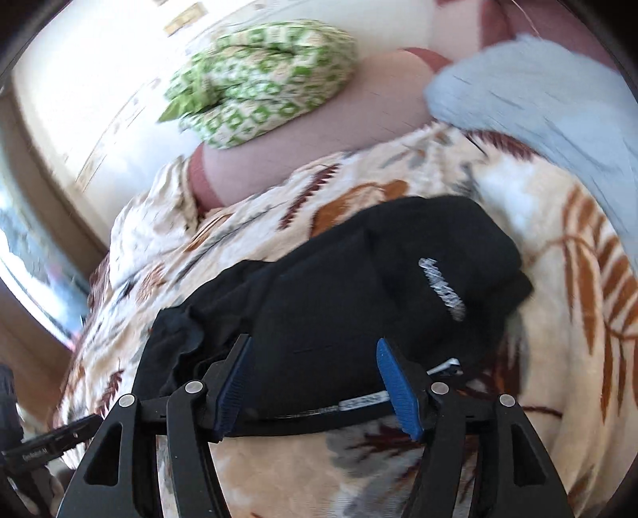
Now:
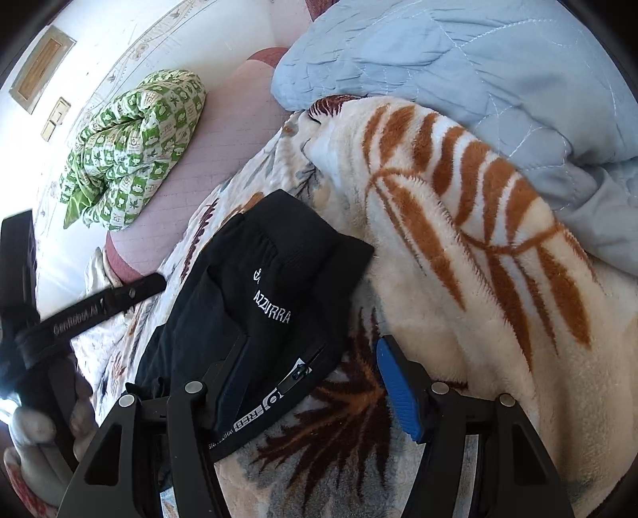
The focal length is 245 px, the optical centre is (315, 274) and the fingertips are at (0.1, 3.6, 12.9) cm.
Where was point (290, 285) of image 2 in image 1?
[477, 291]
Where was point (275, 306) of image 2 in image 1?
[464, 304]
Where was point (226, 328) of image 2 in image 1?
[377, 297]
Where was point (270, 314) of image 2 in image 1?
[454, 309]
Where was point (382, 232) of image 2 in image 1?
[546, 279]
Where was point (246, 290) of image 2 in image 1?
[409, 272]
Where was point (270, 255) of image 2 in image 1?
[455, 253]
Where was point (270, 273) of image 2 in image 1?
[464, 272]
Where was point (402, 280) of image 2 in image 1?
[546, 323]
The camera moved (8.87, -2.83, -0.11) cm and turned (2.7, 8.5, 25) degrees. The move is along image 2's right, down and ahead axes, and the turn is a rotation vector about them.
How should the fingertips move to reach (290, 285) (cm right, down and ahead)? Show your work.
Same point in image 1: (477, 291)
Lens distortion: too large to triangulate
Depth ≈ 14.1 cm
Right of the camera = (x − centre x) × depth ÷ focal length = (290 − 315) × 14.1 ÷ 245 = -1.4 cm
Down from the camera = (y − centre y) × depth ÷ focal length = (285 − 274) × 14.1 ÷ 245 = 0.6 cm
Offset = (right, down, depth) − fingertips = (-1.4, 0.6, 14.1) − (0.1, 3.6, 12.9) = (-1.5, -3.0, 1.2) cm
Between the fingers? no
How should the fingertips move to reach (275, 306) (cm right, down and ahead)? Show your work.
Same point in image 1: (464, 304)
Lens distortion: too large to triangulate
Depth ≈ 13.9 cm
Right of the camera = (x − centre x) × depth ÷ focal length = (275 − 315) × 13.9 ÷ 245 = -2.3 cm
Down from the camera = (y − centre y) × depth ÷ focal length = (306 − 274) × 13.9 ÷ 245 = 1.8 cm
Offset = (right, down, depth) − fingertips = (-2.3, 1.8, 13.9) − (0.1, 3.6, 12.9) = (-2.4, -1.8, 1.0) cm
Between the fingers? maybe
